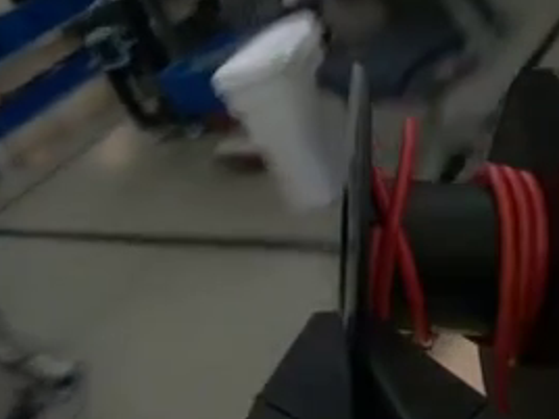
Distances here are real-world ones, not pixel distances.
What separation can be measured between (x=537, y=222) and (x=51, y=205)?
444.7 cm

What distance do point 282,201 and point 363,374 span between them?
272.2 cm

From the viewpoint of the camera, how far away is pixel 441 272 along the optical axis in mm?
116

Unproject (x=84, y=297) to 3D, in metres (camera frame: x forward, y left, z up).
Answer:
(2.918, 0.836, -0.379)

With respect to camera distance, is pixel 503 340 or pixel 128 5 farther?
pixel 128 5

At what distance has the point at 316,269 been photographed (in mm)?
2230

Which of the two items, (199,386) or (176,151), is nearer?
(199,386)

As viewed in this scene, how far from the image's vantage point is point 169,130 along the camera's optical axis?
4268mm

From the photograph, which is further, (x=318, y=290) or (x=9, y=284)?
(x=9, y=284)

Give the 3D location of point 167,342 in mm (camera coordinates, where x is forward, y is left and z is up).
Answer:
(2284, 376, -453)

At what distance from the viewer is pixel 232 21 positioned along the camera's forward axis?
11.206ft

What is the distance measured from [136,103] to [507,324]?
4301 mm

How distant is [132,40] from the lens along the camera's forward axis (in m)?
3.870

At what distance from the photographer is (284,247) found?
2.470 meters

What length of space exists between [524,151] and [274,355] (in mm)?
1870

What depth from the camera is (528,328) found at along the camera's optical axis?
118 mm

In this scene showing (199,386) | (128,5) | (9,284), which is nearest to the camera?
(199,386)

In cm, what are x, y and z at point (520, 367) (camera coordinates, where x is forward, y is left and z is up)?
(12.2, -4.4, -2.9)

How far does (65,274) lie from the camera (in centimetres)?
323.9

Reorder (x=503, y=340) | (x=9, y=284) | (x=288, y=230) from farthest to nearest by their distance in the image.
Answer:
(x=9, y=284) > (x=288, y=230) > (x=503, y=340)

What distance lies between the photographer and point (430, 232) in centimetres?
11.8

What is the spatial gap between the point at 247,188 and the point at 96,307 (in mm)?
837

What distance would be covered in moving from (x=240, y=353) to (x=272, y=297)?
0.251 meters
